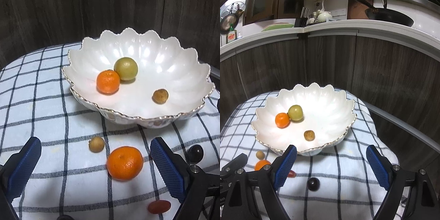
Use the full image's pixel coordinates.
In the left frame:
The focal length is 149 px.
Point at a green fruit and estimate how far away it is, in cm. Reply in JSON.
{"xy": [125, 68], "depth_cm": 27.5}
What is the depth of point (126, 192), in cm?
16.2
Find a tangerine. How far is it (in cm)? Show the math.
Location: (108, 81)
Edges: (108, 69), (108, 95)
Apparent size = 95 - 69 = 26 px
Physical size ≈ 4.7 cm
Distance from the camera = focal length * physical size / apparent size = 149 * 4.7 / 26 = 26.9 cm
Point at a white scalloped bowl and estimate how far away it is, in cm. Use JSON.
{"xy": [169, 58], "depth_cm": 32.0}
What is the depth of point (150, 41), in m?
0.343
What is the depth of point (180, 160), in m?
0.074
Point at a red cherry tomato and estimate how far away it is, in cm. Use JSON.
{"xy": [159, 206], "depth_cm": 13.1}
